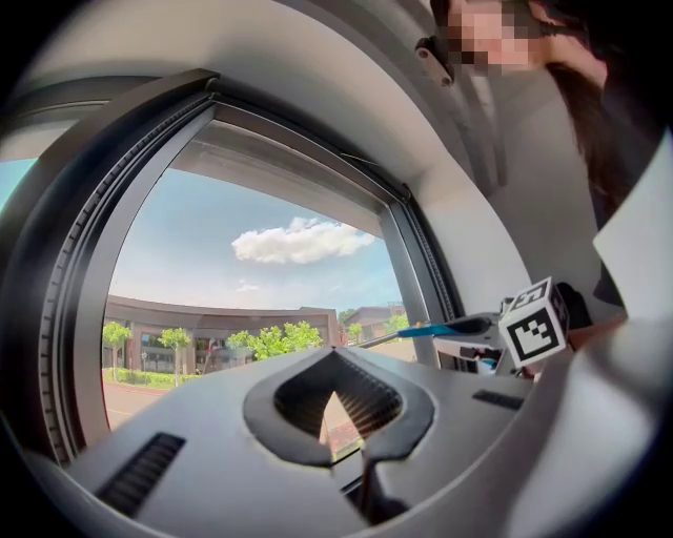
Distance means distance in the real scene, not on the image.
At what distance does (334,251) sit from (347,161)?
301 mm

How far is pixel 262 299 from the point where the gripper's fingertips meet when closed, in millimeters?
327

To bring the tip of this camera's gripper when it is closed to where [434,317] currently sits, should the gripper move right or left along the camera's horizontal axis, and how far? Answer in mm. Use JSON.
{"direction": "right", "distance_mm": 357}

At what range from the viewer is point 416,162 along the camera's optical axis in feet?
1.94

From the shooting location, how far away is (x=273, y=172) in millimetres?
459

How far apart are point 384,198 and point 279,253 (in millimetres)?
535

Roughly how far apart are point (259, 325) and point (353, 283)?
1.082ft

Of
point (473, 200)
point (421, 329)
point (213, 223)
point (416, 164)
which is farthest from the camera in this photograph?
point (416, 164)

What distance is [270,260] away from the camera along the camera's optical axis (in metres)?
0.41

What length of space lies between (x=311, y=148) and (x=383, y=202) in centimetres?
41.8

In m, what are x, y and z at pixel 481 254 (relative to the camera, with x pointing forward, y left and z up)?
(0.439, -0.522, 0.050)

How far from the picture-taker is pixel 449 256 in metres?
0.53

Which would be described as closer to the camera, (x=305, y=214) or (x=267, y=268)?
(x=267, y=268)

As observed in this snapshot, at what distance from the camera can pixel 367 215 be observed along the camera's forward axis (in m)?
0.70

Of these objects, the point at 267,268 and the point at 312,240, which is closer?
the point at 267,268

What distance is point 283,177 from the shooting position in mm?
481

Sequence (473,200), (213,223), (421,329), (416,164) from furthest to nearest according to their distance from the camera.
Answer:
(416,164)
(473,200)
(213,223)
(421,329)

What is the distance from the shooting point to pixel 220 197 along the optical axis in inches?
14.12

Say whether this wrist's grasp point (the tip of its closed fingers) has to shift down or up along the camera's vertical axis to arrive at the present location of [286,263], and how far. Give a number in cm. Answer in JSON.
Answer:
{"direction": "up", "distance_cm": 6.9}

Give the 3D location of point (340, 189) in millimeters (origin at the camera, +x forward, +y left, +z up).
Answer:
(608, -26, 327)

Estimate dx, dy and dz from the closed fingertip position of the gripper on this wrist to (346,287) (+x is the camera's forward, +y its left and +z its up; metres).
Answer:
(0.415, -0.034, -0.009)

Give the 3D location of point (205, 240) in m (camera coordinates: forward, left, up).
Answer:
(0.318, 0.312, 0.070)

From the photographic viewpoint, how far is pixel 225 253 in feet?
1.13

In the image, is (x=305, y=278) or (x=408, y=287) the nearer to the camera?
(x=305, y=278)

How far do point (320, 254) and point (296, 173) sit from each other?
303 millimetres

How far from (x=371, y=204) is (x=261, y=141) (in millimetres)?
529

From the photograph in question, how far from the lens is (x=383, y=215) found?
2.441 feet
